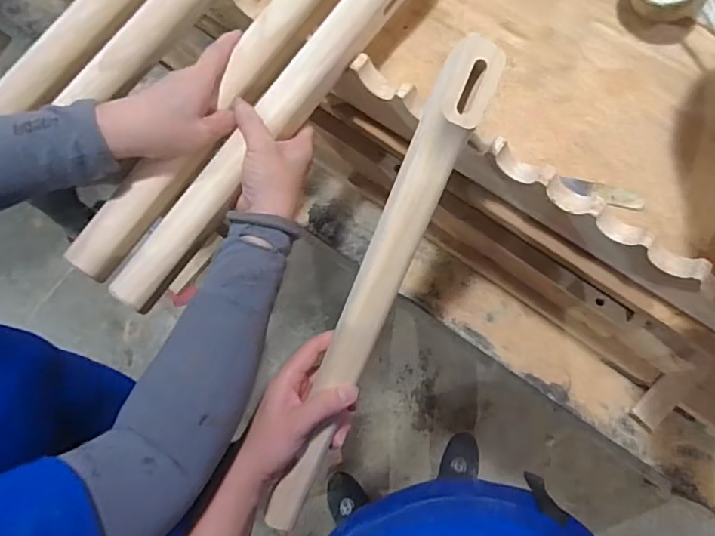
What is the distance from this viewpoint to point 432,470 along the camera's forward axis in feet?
4.266

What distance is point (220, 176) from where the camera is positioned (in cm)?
45.6

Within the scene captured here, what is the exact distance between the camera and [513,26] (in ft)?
1.750

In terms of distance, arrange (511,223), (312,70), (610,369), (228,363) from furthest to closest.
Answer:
(610,369) > (511,223) > (312,70) > (228,363)

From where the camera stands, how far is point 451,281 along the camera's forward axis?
26.75 inches

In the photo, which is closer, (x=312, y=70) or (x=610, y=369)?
(x=312, y=70)

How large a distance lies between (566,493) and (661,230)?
1.027m

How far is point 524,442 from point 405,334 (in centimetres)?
40.5

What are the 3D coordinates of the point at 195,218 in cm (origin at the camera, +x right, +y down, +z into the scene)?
(-13.0, -4.0, 45.4)

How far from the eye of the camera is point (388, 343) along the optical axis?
4.589 feet

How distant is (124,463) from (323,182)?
0.451 metres

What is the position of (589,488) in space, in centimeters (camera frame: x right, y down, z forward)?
(57.6, 54.8, 125.5)

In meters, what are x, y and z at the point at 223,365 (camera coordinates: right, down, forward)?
(-0.096, 0.072, 0.402)

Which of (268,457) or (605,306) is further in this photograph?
(605,306)

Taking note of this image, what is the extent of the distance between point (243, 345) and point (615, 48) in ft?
1.526

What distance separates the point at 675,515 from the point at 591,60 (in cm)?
118.2

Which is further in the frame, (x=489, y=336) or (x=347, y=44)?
(x=489, y=336)

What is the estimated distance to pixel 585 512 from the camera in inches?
49.34

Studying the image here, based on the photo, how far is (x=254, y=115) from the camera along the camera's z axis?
17.58 inches

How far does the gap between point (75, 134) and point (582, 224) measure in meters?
0.407

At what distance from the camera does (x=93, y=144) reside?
41.8 cm

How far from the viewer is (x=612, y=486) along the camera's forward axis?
4.066ft

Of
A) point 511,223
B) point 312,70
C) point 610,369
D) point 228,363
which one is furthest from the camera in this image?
point 610,369
